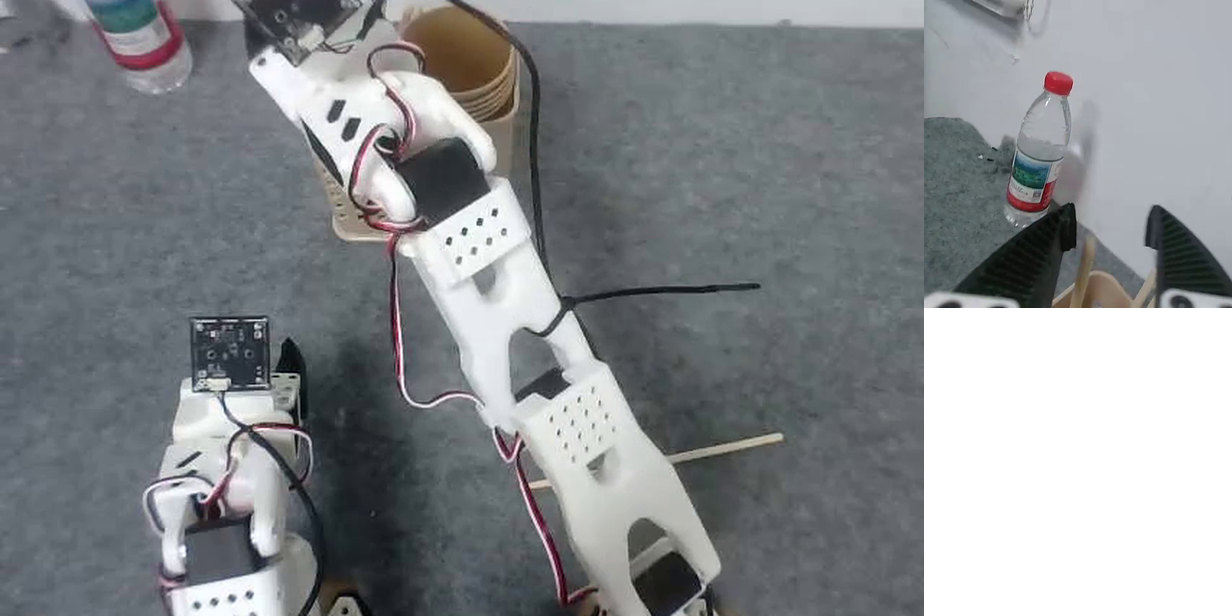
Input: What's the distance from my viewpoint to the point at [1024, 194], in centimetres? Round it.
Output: The depth is 36 cm.
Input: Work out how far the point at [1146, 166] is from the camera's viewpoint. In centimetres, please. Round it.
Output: Maybe 36 cm.
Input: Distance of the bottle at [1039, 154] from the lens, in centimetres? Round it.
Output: Looks like 33 cm.
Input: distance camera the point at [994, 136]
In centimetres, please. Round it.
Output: 52 cm.
